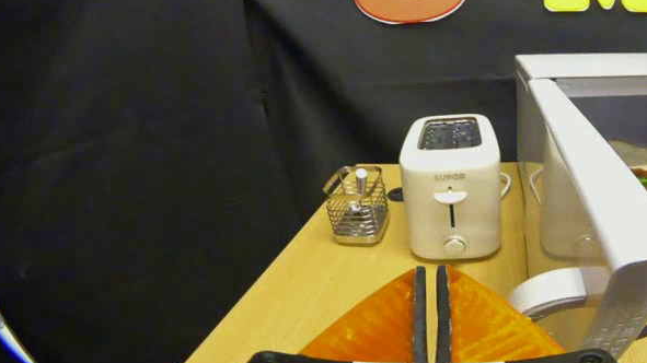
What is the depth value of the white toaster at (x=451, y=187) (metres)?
0.369

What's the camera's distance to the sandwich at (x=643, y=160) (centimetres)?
35.6

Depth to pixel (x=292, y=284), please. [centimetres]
43.7

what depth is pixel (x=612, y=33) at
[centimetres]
52.6

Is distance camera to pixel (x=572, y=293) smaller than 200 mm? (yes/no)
yes

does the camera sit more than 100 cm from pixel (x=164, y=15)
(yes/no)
no

